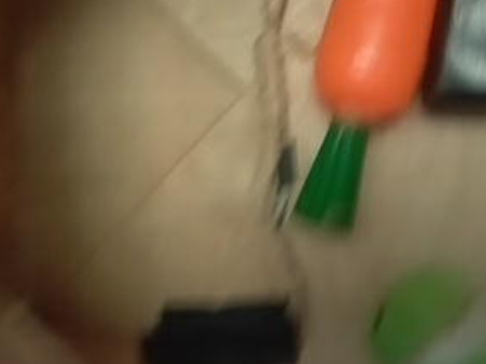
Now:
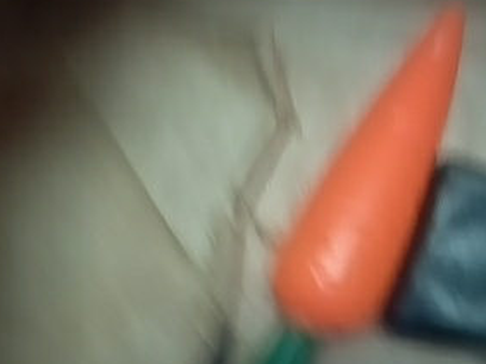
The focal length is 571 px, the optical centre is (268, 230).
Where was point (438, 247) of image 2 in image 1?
[463, 18]
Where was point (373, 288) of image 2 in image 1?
[409, 66]
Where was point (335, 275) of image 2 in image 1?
[372, 61]
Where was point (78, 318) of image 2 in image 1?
[152, 158]
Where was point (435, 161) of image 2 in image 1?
out of view
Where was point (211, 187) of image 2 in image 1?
[242, 11]
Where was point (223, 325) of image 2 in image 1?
[280, 135]
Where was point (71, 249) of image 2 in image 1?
[130, 98]
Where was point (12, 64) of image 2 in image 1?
out of view
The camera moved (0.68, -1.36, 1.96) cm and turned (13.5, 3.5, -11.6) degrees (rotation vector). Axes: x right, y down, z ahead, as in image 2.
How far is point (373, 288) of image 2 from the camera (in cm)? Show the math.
Match in image 1: (409, 66)
Lens distortion: small
Without the rotation = (409, 66) rotated by (-13.5, -3.5, 11.6) degrees = (384, 232)
Disparity in y = 232 - 288 = -56 px
Pixels from centre = 232 - 230 = 2 px
Depth = (focal length × move down - pixels from centre × move ahead) / disparity = (571 × (-1.36) - 2 × 1.96) / (-56) = (-776.56 - 3.92) / (-56) = -780.48 / (-56) = 13.9 cm
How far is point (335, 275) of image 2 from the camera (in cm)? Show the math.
Match in image 1: (372, 61)
Lens distortion: small
Without the rotation = (372, 61) rotated by (-13.5, -3.5, 11.6) degrees = (350, 220)
Disparity in y = 220 - 275 = -55 px
Pixels from centre = 220 - 230 = -10 px
Depth = (focal length × move down - pixels from centre × move ahead) / disparity = (571 × (-1.36) - (-10) × 1.96) / (-55) = (-776.56 - (-19.6)) / (-55) = -756.96 / (-55) = 13.8 cm
